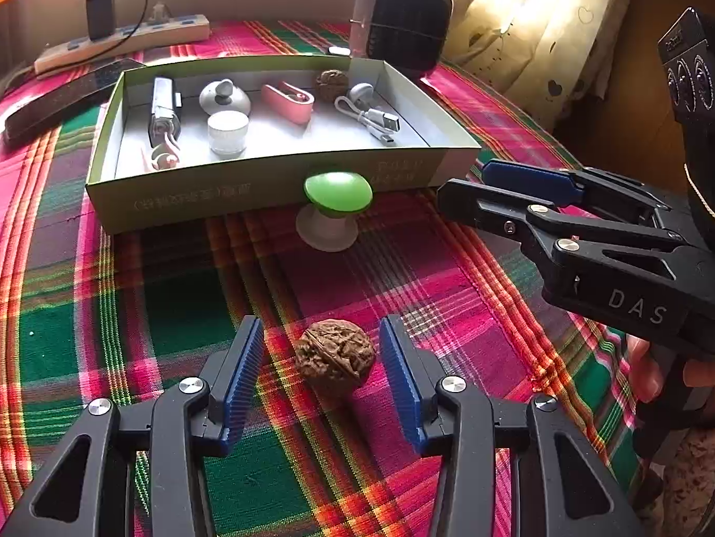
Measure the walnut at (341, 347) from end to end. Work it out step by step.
Real size ≈ 2.7 cm
Edges: (310, 383), (360, 327)
Size in the image = √((360 − 310)² + (383 − 327)²) = 75 px
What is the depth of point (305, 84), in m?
0.263
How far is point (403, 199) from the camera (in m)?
0.198
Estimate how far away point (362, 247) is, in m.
0.169
